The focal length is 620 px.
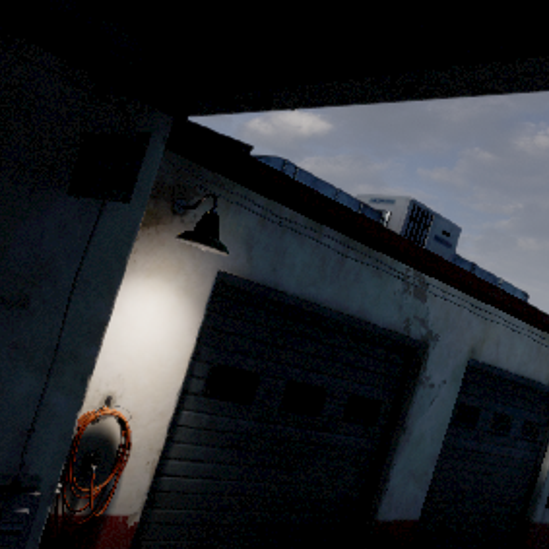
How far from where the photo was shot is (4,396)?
368 centimetres

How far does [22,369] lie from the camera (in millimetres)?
3724

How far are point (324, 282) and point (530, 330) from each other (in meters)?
4.67

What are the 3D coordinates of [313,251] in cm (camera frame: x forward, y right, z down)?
(645, 39, -22)

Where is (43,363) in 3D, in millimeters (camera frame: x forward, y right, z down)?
(3809, -1450, 570)

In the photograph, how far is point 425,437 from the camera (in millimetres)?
8372

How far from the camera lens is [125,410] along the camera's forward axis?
17.3 ft

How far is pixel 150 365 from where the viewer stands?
5375 millimetres

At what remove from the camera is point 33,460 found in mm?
3858

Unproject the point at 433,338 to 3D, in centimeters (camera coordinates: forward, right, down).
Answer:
(811, 205, 86)

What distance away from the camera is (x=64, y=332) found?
387cm

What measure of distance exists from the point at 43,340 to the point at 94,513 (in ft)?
6.46

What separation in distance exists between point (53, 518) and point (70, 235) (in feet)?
8.59

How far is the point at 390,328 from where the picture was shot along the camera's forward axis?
7501 mm

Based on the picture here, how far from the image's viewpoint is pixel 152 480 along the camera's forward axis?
557cm

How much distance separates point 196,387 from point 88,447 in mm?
1234
